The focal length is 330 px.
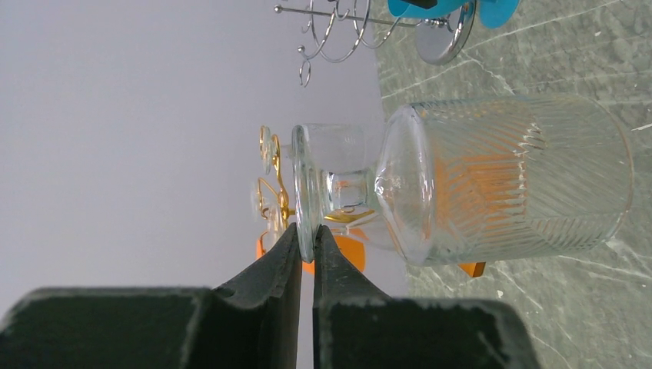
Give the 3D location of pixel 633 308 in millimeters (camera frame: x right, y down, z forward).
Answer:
(320, 127, 342)

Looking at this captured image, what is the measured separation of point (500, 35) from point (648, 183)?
27.9 centimetres

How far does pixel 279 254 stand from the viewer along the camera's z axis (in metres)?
0.099

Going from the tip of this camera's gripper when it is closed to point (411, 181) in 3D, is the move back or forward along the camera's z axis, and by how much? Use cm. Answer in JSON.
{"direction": "back", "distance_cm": 3.4}

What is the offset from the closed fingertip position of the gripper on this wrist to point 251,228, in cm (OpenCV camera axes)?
(-14.6, 7.0, 54.0)

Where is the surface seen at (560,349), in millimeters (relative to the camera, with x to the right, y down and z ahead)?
(298, 206, 414)

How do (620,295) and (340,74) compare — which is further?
(340,74)

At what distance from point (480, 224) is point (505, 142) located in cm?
2.9

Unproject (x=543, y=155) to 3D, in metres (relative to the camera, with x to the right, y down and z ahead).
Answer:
(0.072, -0.010, 0.109)

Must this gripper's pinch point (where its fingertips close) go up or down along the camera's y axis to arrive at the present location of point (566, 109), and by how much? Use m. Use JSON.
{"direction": "up", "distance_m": 0.045}

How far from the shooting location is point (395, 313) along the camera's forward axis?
3.3 cm

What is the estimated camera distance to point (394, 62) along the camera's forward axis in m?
0.771

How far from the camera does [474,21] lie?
21.06 inches

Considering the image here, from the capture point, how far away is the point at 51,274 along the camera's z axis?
1.875ft

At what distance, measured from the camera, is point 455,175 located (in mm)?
107

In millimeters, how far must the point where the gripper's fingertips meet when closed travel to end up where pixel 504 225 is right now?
77

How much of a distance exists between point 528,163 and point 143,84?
73.0 cm

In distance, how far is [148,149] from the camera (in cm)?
64.9

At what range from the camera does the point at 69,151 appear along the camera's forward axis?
23.72 inches

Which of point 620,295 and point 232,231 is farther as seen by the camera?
point 232,231

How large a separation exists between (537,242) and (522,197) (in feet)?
0.060

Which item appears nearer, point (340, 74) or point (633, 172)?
point (633, 172)

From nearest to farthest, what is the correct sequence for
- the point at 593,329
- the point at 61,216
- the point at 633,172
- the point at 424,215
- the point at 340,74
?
the point at 424,215 < the point at 633,172 < the point at 593,329 < the point at 61,216 < the point at 340,74

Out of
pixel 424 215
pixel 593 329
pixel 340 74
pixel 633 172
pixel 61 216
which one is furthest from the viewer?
pixel 340 74

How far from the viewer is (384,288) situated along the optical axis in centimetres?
74.3

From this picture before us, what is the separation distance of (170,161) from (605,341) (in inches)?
28.44

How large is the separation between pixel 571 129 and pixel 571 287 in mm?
386
